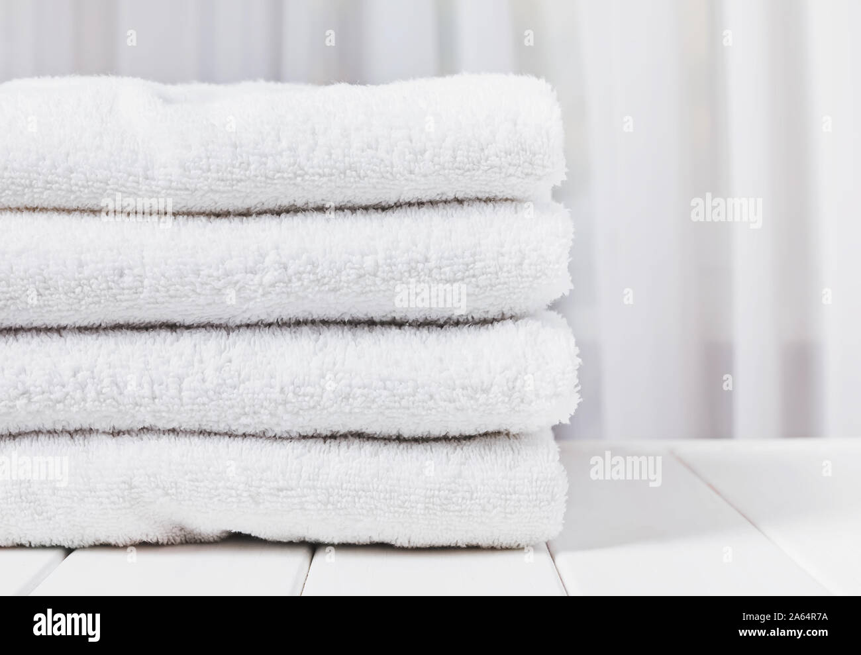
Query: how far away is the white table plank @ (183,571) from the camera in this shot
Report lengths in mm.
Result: 445
